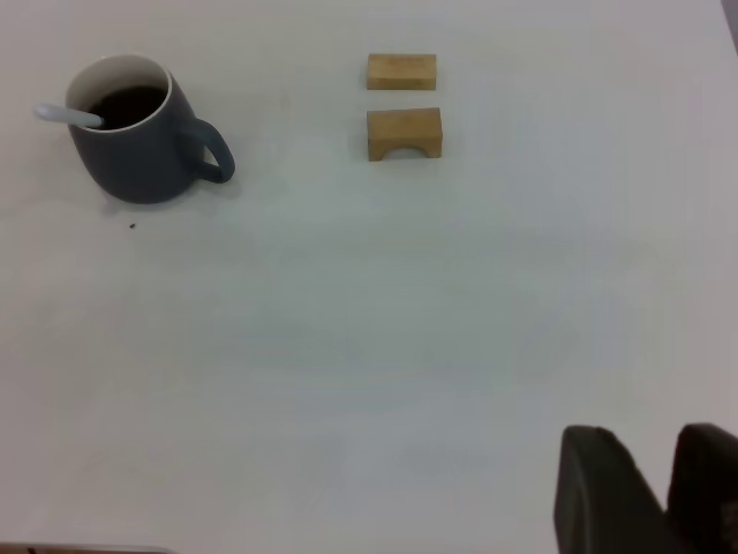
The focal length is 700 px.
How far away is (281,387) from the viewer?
1.611 feet

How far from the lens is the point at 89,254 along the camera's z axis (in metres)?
0.549

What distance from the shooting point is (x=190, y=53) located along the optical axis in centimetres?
65.1

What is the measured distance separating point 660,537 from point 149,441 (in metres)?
0.434

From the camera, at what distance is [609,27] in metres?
0.650

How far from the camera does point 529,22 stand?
657 millimetres

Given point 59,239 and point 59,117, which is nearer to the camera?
point 59,117

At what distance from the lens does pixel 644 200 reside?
1.829 ft

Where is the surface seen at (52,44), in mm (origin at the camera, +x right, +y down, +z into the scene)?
(-290, -223, 662)

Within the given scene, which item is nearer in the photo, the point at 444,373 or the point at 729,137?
the point at 444,373

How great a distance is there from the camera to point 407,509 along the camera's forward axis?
44.8cm

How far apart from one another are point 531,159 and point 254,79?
0.256 metres

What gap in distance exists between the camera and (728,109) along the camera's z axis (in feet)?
1.965

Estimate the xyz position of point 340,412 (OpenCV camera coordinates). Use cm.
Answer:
(-1.5, 8.9, 48.1)

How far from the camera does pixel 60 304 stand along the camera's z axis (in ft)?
1.735

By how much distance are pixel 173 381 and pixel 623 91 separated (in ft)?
1.458

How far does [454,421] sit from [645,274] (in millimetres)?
185

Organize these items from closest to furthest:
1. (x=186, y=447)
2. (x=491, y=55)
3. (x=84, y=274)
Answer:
(x=186, y=447) → (x=84, y=274) → (x=491, y=55)

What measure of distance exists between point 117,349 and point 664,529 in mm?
472

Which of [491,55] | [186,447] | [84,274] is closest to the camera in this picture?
[186,447]

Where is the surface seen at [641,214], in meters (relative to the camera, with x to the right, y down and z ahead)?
(0.217, -0.054, 0.551)

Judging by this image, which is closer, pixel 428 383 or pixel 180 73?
pixel 428 383

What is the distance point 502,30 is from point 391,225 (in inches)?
9.36
